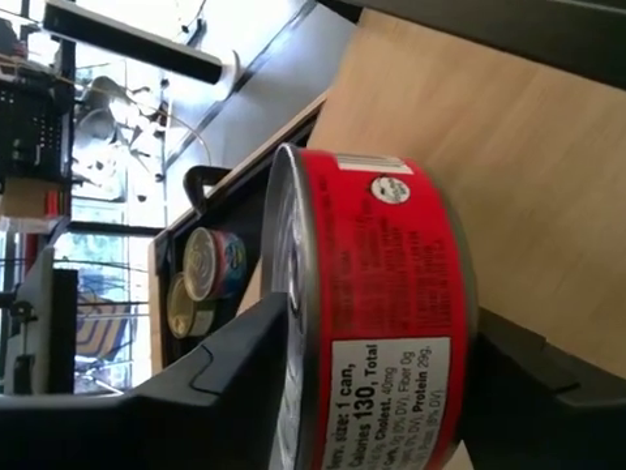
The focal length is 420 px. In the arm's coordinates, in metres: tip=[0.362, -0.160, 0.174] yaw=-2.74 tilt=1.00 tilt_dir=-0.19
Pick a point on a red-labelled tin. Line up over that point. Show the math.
Red-labelled tin: at (377, 306)
Spot straight below the gripper: (436, 306)
Gap right in the picture: about 0.027 m, after correcting for the viewing angle (in raw pixels, the point is left of the landing spot)
Gap up in the picture: about 0.002 m
Picture right, in the arm's axes = (cos(yaw), sin(yaw)) = (cos(-2.74), sin(-2.74)) = (-0.920, -0.391)
Picture up, in the arm's axes = (-sin(yaw), cos(yaw)) = (0.391, -0.920)
Move = gap right * picture right + gap up * picture up = 0.027 * (-0.920, -0.391) + 0.002 * (0.391, -0.920) = (-0.024, -0.012) m
Target = tip + move = (0.362, -0.160) + (-0.024, -0.012) = (0.338, -0.172) m
Distance to move = sqrt((-0.024)^2 + (-0.012)^2) = 0.027 m
Lined up already (within 0.02 m)? 0.027 >= 0.02, so no
